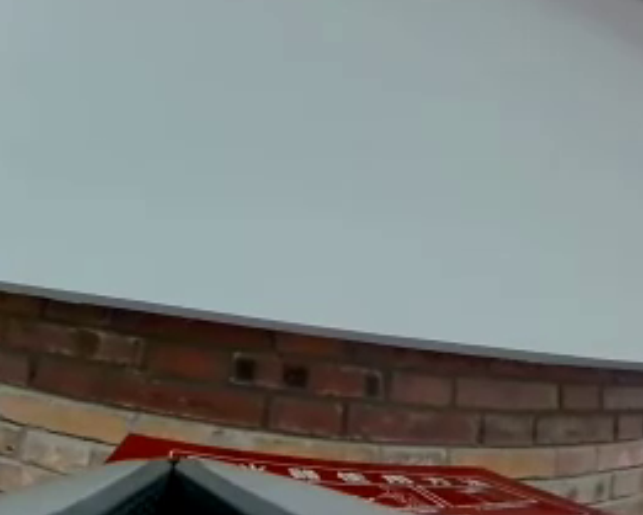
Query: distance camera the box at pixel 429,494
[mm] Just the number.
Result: 243
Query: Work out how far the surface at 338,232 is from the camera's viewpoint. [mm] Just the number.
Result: 468
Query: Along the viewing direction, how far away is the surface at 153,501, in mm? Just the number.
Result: 87
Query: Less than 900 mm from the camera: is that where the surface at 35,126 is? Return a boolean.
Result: True
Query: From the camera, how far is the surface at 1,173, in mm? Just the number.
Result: 363
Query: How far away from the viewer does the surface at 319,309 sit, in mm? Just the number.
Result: 438
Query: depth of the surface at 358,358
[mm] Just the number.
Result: 583
